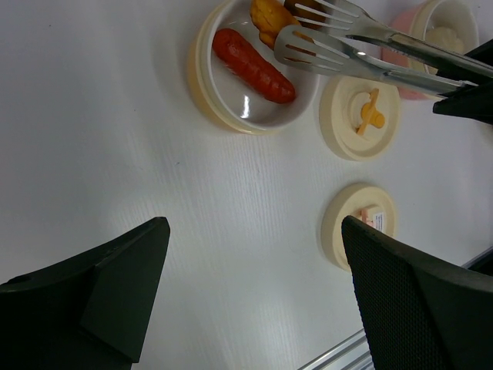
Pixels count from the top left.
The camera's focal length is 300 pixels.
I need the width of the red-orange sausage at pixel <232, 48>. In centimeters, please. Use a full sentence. The red-orange sausage at pixel <232, 48> has a width of 2.6 centimeters.
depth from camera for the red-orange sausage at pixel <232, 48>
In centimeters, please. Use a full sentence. The red-orange sausage at pixel <232, 48> lies at roughly 23.6 centimeters from the camera.
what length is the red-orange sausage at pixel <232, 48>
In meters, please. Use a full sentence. End to end, the red-orange sausage at pixel <232, 48> spans about 0.090 meters.
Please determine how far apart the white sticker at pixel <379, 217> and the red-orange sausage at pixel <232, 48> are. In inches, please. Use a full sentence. Measured in 3D, the distance from the white sticker at pixel <379, 217> to the red-orange sausage at pixel <232, 48> is 11.2 inches.
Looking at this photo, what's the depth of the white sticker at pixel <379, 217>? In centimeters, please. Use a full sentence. The white sticker at pixel <379, 217> lies at roughly 39.3 centimeters from the camera.
